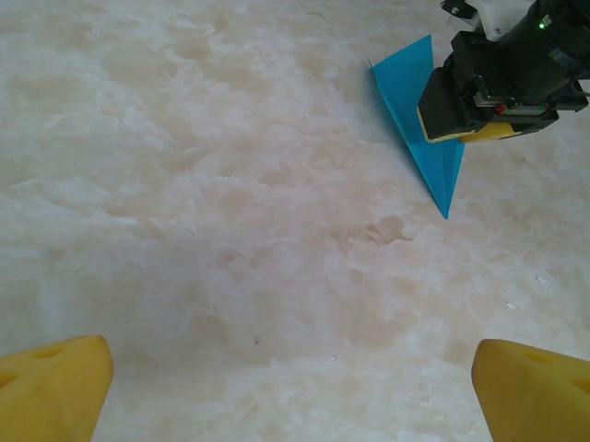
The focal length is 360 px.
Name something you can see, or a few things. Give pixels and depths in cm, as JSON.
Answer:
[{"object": "paper", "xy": [408, 114], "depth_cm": 36.8}]

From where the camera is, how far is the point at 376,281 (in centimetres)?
30.5

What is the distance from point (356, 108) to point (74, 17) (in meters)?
0.308

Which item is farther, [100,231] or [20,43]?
[20,43]

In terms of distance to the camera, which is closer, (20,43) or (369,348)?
(369,348)

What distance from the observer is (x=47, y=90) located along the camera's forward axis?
32.0 cm

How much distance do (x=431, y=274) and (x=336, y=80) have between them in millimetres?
239

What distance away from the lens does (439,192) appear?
1.167 feet

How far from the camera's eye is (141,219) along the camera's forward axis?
284 mm

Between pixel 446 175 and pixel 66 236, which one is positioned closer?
pixel 66 236

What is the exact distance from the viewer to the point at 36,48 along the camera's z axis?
0.338m

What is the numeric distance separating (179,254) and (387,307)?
0.172 m

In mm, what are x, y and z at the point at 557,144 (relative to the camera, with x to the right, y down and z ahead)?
(338, -101, 451)

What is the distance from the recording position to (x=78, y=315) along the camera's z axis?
24.2 cm

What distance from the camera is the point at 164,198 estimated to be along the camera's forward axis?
0.297 metres

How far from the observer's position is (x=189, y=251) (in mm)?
280

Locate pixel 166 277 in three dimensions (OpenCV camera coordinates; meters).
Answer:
(-0.090, 0.040, 0.267)

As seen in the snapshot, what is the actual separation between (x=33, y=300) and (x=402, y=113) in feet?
1.170
